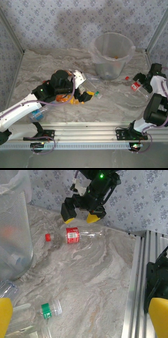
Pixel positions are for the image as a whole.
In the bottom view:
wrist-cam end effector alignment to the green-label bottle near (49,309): left 75mm, down 197mm
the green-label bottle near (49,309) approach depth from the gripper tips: 176mm
